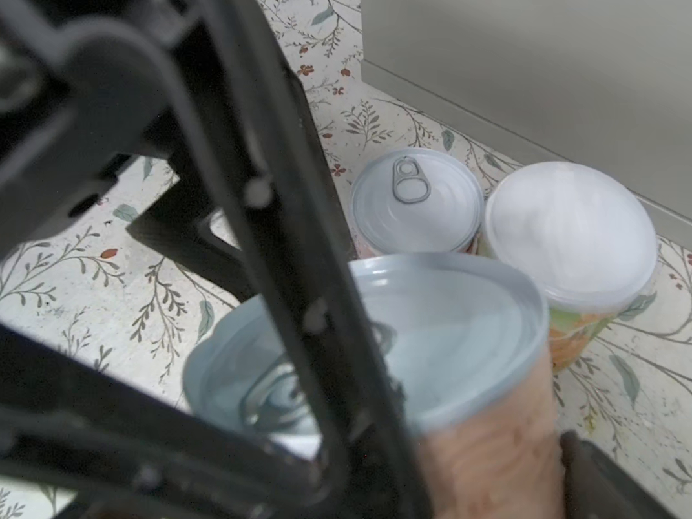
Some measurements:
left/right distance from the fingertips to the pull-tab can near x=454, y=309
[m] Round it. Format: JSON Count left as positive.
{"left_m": -0.02}
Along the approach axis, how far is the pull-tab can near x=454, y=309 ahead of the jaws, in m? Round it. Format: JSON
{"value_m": 0.01}
